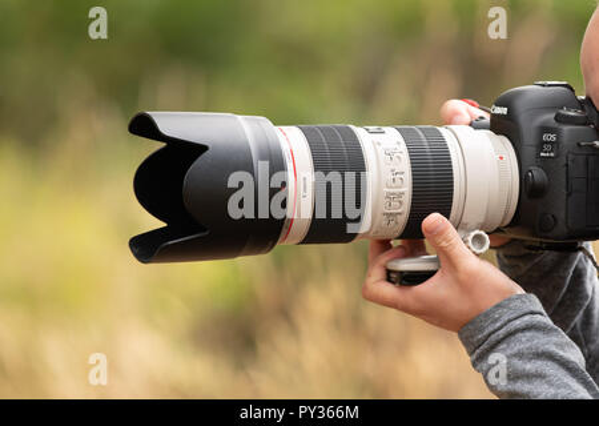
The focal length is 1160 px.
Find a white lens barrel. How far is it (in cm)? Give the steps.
Location: (407, 179)
Edge pixels: (288, 184), (517, 176)
Apparent size = sqrt((517 - 288)**2 + (184 - 176)**2) = 229 px
Real size ~ 17.1 cm
Distance = focal length * real size / apparent size = 1160 * 17.1 / 229 = 86.6 cm
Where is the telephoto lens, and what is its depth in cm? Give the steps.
Location: (310, 184)
Edge pixels: (135, 189), (518, 176)
Apparent size = sqrt((518 - 135)**2 + (189 - 176)**2) = 383 px
Real size ~ 27.9 cm
Distance = focal length * real size / apparent size = 1160 * 27.9 / 383 = 84.5 cm
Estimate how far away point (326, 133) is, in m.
0.87
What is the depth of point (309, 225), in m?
0.84
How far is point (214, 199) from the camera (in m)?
0.80
